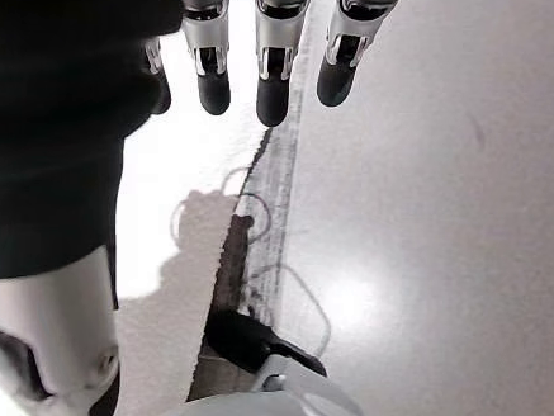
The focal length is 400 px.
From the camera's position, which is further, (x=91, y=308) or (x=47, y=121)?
(x=91, y=308)

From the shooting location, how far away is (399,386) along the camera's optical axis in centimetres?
59.8

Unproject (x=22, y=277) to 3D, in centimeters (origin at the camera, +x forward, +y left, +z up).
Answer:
(5.8, 4.0, -1.1)

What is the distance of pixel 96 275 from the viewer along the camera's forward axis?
6.8cm

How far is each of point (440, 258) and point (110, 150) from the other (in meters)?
0.628

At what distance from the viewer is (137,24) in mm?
53

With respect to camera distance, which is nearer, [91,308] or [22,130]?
[22,130]

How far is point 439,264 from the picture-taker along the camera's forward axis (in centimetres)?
62.3

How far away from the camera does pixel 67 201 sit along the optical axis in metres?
0.056

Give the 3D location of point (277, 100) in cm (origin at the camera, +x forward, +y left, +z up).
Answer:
(19.2, 0.0, 5.1)

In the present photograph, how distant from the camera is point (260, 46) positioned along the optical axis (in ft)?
0.540

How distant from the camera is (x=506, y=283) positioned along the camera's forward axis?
2.063 feet

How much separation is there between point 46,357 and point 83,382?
1.1 centimetres

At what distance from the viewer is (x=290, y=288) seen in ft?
1.943

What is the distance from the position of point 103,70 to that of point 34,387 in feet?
0.199

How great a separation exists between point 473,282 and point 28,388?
2.124ft

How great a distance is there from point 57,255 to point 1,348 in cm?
2.3

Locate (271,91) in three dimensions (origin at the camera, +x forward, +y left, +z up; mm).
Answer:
(186, 3, 53)

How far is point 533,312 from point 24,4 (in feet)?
2.380

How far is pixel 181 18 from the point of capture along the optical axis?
0.064 metres
